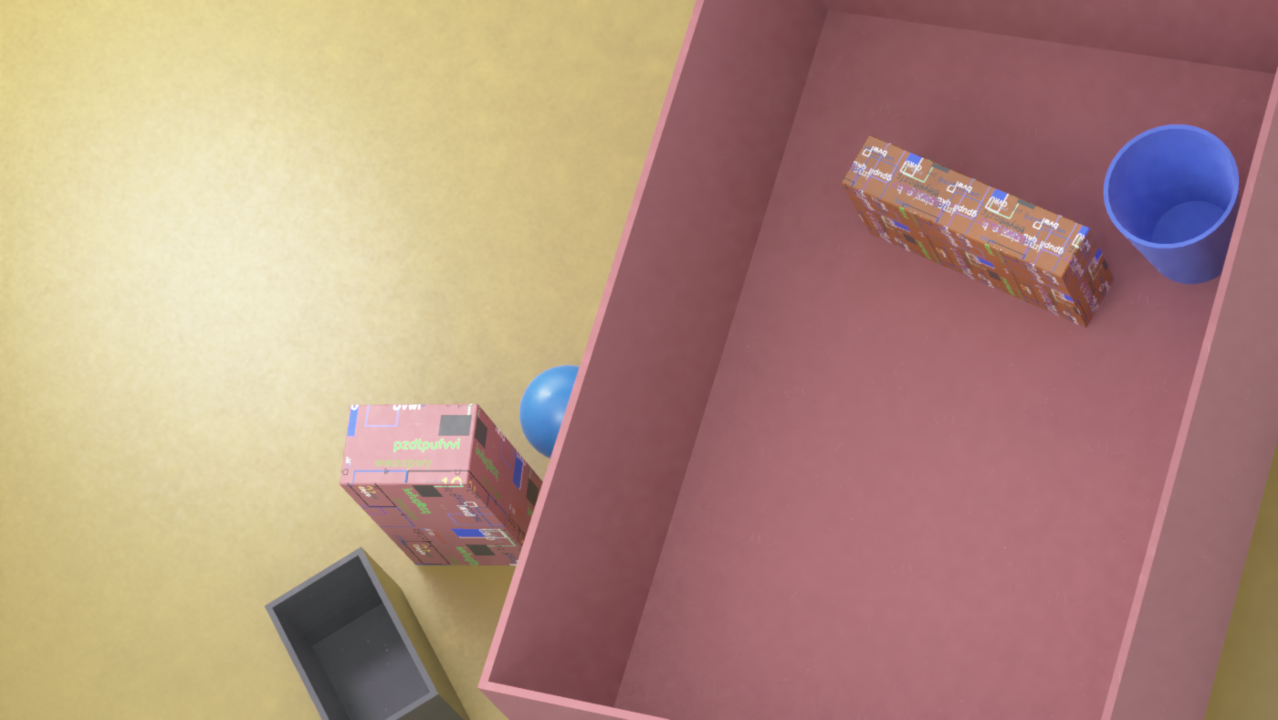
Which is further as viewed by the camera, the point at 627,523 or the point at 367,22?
the point at 367,22

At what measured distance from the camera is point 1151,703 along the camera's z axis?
107.29 inches

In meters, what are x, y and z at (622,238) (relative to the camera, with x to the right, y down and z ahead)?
(-0.011, -0.079, 2.865)

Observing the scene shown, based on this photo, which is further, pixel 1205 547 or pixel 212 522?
pixel 212 522

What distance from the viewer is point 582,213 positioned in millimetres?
3137

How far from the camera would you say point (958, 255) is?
2991mm

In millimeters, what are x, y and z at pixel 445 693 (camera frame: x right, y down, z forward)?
(-130, 224, 2965)

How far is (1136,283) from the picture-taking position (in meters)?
2.988

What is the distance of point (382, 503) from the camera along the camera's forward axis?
2.955 m

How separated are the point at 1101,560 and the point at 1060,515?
44 millimetres

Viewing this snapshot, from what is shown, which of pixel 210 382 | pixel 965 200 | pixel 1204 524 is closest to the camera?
pixel 1204 524

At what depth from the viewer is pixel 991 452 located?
2970mm

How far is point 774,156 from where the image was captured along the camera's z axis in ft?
10.134

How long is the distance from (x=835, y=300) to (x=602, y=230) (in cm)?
18.7

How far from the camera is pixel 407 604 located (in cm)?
304.4

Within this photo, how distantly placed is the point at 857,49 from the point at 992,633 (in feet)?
1.495

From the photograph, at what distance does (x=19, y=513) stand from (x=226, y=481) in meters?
0.160
